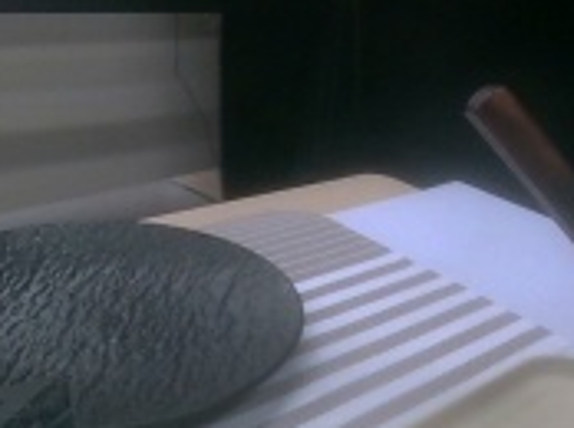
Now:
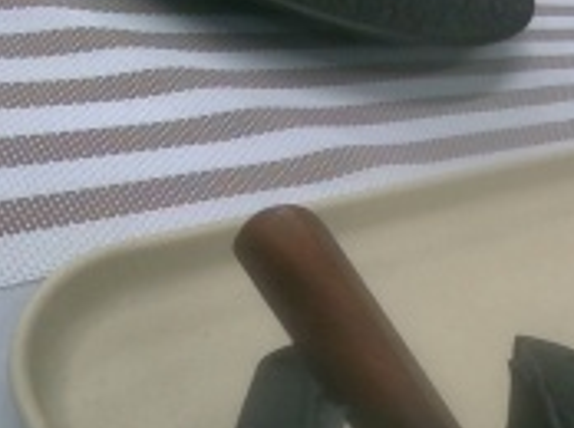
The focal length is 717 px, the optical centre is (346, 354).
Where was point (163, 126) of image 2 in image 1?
out of view
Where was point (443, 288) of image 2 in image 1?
out of view
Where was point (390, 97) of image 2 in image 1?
out of view
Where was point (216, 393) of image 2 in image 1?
out of view
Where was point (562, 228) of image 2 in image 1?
out of view
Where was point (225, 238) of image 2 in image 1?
out of view
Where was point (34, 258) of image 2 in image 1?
out of view
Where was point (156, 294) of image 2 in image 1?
out of view
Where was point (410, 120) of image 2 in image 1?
out of view
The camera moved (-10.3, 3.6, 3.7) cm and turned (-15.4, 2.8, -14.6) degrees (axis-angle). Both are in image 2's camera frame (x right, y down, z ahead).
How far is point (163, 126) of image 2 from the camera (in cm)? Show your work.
Match in image 1: out of view, so can't triangulate
Depth by eye ≈ 20.0 cm
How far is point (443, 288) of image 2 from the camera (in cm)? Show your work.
Match in image 1: out of view, so can't triangulate
Depth by eye ≈ 19.2 cm
